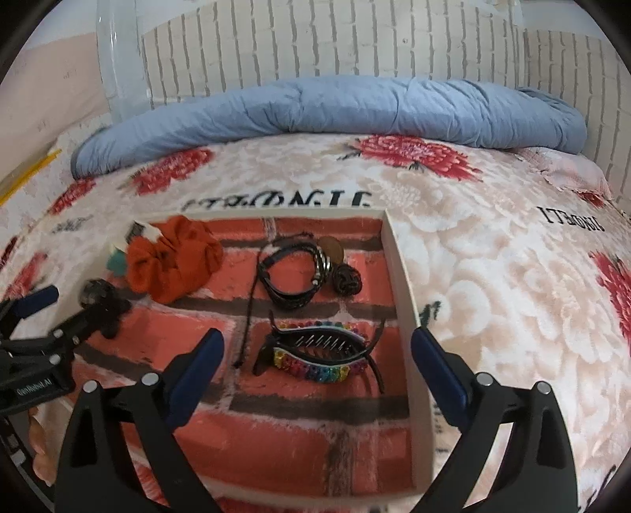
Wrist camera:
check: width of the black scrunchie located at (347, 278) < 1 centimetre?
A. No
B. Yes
A

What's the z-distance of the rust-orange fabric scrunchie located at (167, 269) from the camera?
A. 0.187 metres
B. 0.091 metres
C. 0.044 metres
A

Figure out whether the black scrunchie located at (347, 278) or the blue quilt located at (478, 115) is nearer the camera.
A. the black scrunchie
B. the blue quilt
A

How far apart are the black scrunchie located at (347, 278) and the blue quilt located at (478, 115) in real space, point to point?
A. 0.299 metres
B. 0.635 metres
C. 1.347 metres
B

